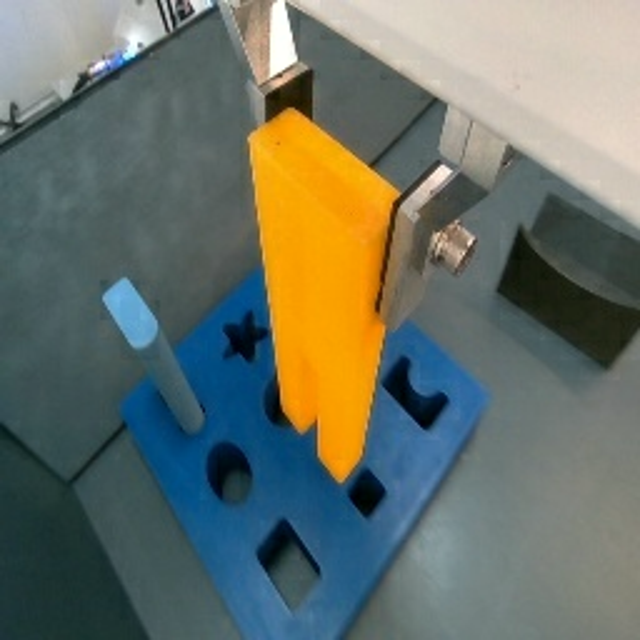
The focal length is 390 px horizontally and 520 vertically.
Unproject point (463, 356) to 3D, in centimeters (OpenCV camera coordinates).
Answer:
(15.4, 2.6, 39.8)

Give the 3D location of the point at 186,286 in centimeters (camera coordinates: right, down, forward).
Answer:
(-13.4, -2.9, 41.6)

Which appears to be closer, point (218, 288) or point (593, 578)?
point (593, 578)

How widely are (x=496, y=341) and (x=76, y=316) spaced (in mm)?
414

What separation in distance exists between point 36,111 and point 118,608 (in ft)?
2.311

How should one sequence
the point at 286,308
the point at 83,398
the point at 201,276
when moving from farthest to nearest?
the point at 201,276 → the point at 83,398 → the point at 286,308

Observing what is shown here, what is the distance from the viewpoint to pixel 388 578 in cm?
31.2

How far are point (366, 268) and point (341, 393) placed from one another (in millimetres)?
63

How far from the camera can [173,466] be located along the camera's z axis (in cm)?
31.7

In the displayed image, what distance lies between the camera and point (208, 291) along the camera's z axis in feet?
1.404

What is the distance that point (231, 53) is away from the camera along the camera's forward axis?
1.427ft

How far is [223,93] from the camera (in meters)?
0.432

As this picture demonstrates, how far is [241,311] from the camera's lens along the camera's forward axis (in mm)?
382

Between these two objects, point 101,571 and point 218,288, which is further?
point 218,288

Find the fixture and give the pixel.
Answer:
[581, 276]

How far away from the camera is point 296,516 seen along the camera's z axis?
29.2 centimetres

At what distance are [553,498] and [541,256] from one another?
0.165 m

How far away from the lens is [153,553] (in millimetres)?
335
